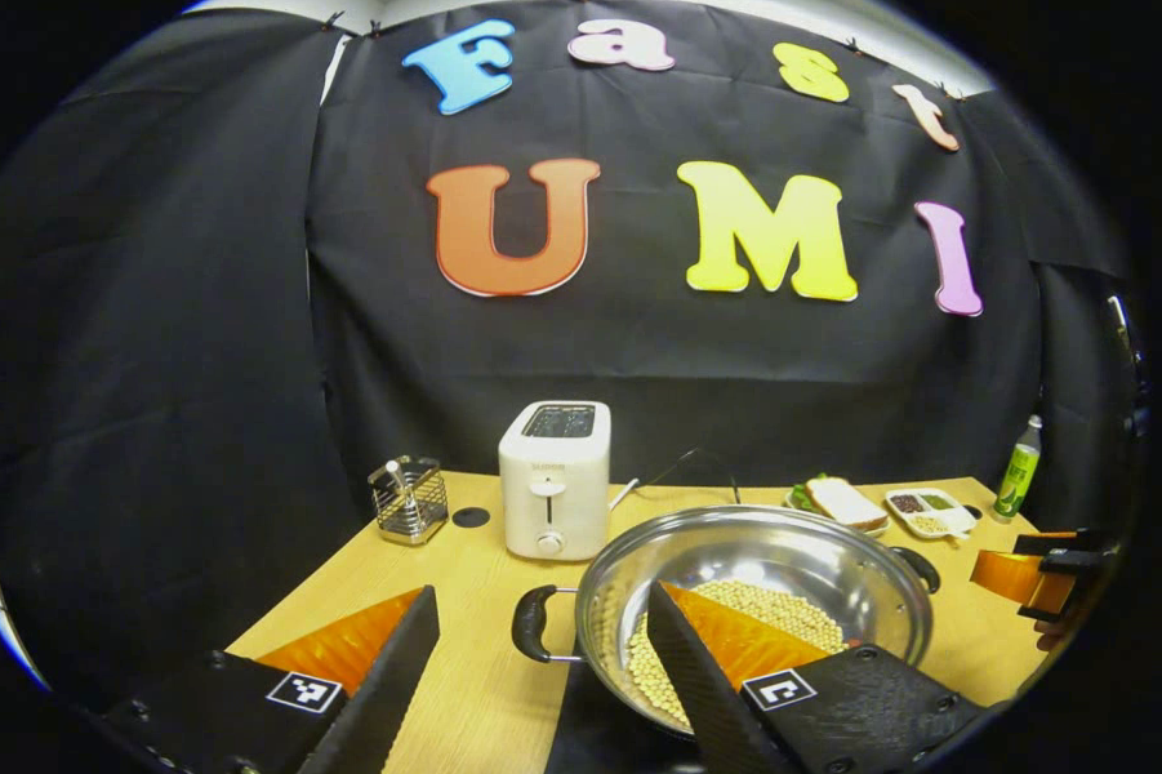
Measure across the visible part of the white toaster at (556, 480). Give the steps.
Real size: about 11.4 cm
Edges: (501, 479), (608, 481)
Size in the image = sqrt((608 - 501)^2 + (481 - 479)^2) = 107 px
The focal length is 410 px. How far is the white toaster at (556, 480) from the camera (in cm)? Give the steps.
Distance = focal length * real size / size in the image = 410 * 11.4 / 107 = 43.7 cm
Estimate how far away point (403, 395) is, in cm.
75.1
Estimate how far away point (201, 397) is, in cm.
50.5
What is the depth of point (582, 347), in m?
0.703
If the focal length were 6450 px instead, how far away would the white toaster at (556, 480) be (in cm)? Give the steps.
Distance = focal length * real size / size in the image = 6450 * 11.4 / 107 = 687.2 cm
